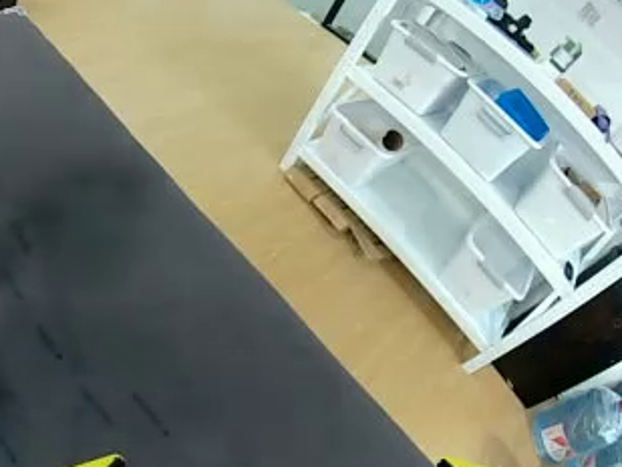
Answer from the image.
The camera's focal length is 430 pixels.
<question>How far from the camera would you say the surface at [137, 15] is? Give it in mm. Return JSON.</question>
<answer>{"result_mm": 2229}</answer>
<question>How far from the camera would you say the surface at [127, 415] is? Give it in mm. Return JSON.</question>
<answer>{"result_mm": 295}</answer>
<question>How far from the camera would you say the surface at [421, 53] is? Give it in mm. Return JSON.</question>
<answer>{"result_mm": 1246}</answer>
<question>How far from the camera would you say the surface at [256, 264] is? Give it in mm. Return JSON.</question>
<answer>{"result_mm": 1404}</answer>
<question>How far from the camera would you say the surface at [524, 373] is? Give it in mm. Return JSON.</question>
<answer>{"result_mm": 1510}</answer>
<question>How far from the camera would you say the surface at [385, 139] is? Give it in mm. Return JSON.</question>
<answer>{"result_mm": 1396}</answer>
